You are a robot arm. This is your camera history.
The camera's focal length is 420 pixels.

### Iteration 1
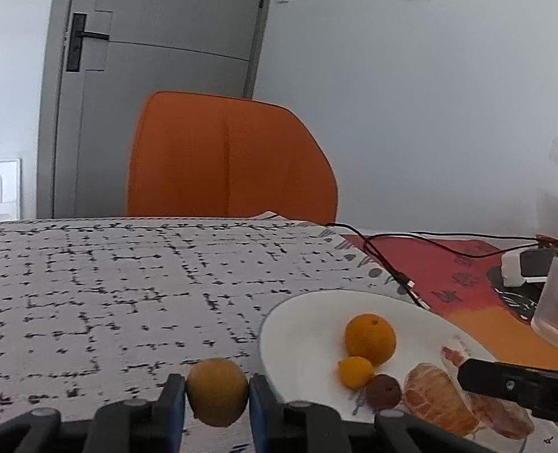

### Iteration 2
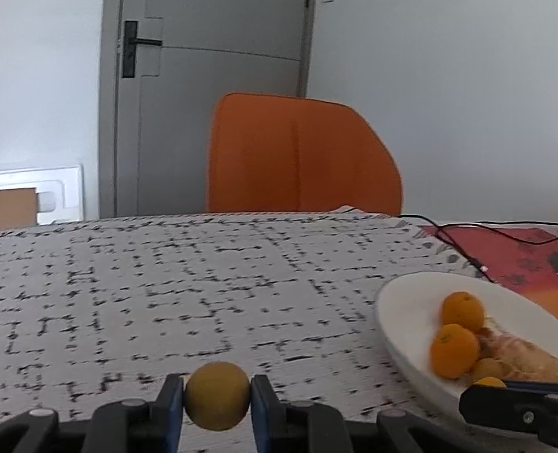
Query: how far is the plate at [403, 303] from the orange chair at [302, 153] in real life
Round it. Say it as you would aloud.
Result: Sixty centimetres
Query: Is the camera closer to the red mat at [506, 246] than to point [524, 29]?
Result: Yes
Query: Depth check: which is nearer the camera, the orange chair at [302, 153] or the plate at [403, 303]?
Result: The plate
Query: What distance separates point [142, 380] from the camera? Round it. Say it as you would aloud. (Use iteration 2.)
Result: Twenty-four centimetres
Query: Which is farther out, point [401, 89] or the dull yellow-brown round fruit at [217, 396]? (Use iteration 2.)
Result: Point [401, 89]
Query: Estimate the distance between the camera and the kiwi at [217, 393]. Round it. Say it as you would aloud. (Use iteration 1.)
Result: Twelve centimetres
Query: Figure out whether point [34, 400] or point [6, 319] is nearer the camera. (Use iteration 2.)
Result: Point [34, 400]
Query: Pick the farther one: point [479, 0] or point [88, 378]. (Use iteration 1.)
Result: Point [479, 0]
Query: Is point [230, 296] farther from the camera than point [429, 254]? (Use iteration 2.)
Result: No
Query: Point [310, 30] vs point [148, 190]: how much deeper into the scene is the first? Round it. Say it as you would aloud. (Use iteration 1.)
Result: Seventy-eight centimetres
